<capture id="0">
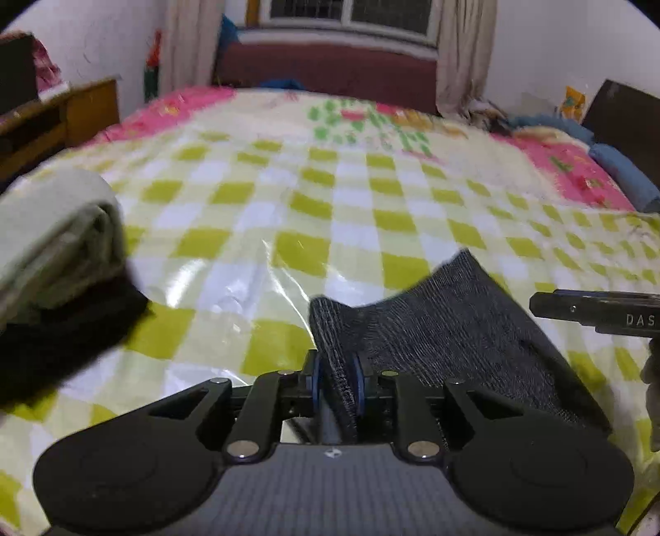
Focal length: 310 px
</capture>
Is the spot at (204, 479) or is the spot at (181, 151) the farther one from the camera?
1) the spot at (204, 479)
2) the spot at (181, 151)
2)
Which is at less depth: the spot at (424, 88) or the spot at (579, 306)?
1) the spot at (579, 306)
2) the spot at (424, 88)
1)
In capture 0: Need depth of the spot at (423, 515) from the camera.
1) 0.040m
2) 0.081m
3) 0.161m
1)
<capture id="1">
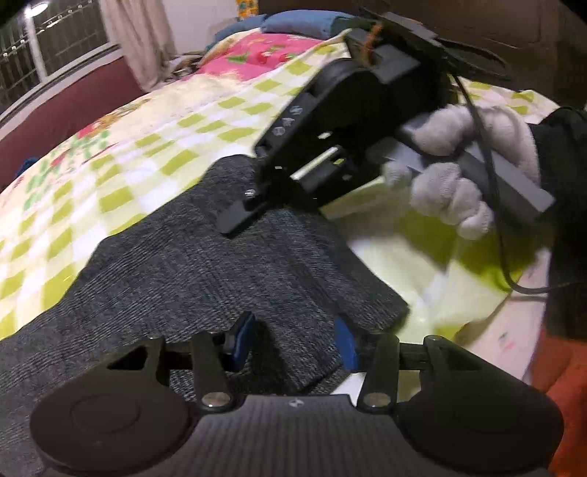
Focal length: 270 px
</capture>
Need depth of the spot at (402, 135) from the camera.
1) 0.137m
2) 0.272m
1)
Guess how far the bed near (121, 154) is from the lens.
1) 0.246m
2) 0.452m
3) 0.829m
2)
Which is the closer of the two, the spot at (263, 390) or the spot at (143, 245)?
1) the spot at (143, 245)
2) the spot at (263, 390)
2)
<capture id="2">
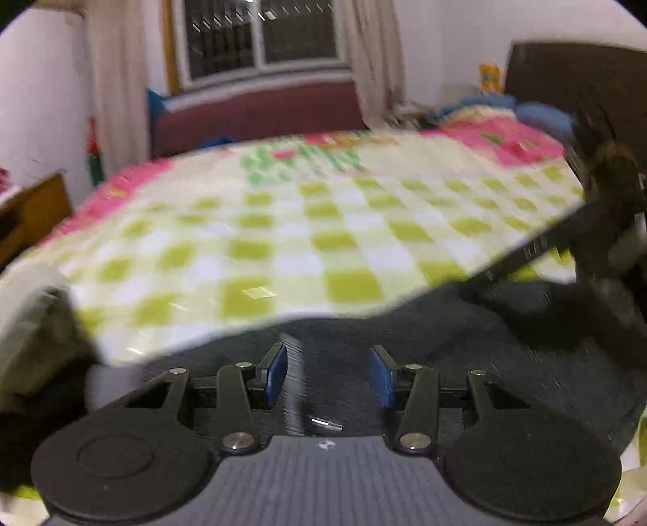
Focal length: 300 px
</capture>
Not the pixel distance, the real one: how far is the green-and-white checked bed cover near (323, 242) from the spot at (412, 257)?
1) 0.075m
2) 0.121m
2)
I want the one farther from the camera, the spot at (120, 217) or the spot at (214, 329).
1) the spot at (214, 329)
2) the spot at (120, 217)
2)
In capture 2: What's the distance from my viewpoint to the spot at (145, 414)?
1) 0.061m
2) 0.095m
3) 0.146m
1)
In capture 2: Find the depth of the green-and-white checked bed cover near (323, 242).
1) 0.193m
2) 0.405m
2)
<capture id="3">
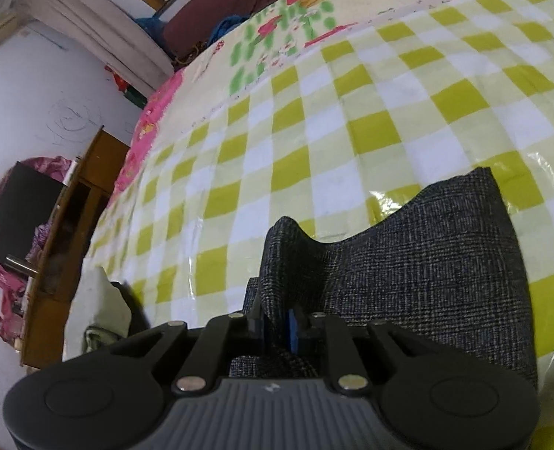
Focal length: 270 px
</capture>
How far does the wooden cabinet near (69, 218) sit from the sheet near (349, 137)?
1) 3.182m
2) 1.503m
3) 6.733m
2)
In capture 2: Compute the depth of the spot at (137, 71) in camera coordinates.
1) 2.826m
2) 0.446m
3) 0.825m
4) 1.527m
4)
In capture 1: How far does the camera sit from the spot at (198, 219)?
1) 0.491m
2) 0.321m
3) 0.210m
3)
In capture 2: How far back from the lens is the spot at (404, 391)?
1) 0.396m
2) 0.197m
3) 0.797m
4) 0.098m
4)
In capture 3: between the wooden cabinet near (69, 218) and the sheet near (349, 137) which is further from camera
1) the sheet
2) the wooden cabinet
2)
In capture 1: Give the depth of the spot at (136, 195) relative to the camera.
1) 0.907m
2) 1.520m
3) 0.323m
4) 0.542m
3)
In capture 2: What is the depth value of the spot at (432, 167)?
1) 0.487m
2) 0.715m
2)
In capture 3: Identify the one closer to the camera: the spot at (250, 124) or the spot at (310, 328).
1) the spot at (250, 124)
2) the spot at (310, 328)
2)
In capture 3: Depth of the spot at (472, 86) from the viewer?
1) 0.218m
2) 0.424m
1)
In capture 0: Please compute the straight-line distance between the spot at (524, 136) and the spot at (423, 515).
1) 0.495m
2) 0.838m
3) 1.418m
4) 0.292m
3)
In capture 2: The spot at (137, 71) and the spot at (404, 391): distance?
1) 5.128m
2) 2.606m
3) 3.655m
2)
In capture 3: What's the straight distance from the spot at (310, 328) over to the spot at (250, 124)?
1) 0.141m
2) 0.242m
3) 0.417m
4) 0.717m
3)
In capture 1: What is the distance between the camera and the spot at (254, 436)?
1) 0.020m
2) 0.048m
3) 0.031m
2)
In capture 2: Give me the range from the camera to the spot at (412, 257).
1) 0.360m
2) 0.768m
1)
